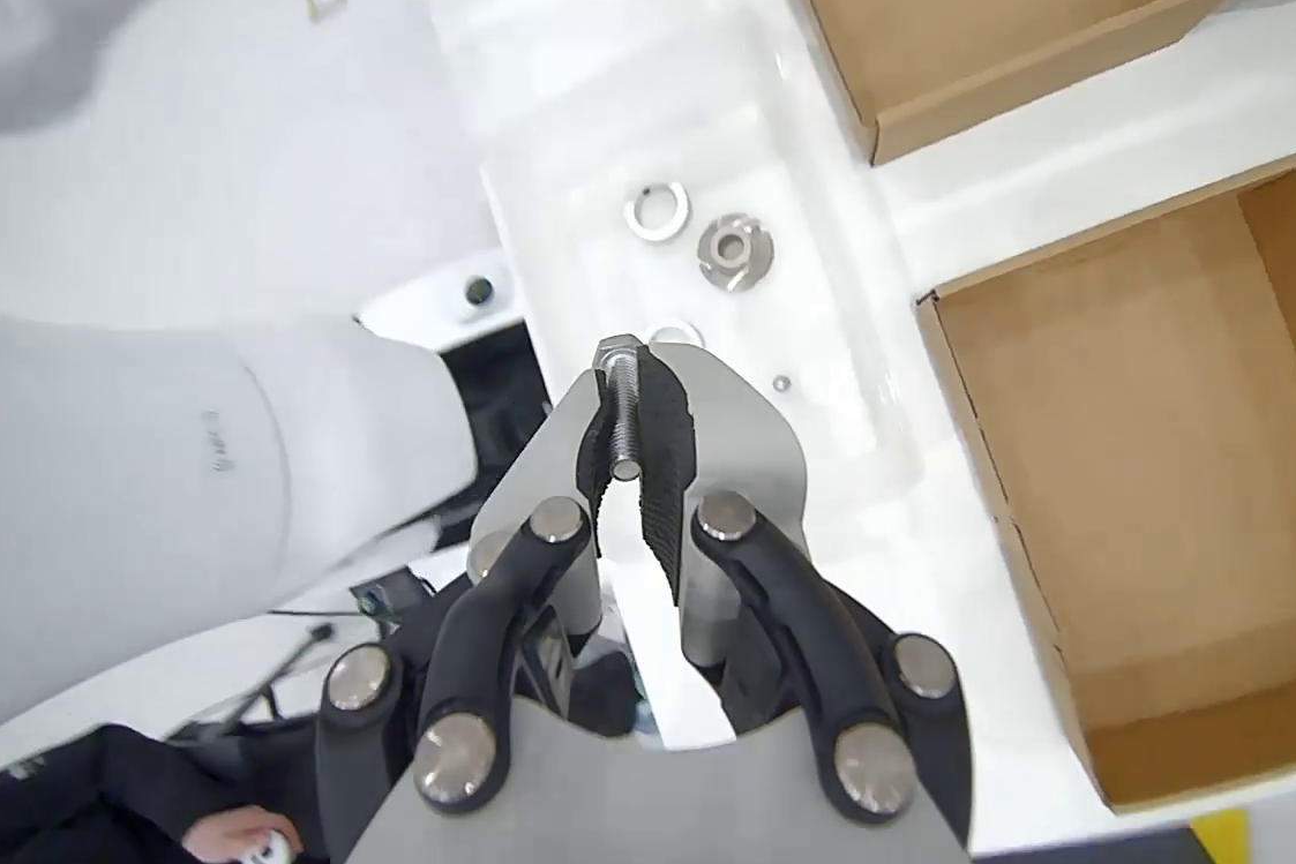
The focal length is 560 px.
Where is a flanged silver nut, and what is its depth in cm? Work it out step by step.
Location: (736, 246)
Edge pixels: (707, 277), (762, 227)
Size in pixels = √((762 - 707)² + (277 - 227)²) = 74 px
True size ≈ 5.5 cm
Depth = focal length · true size / size in pixels = 560 · 5.5 / 74 = 41.6 cm
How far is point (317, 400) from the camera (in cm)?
38.8
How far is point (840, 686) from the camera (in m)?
0.064
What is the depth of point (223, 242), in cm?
149.8
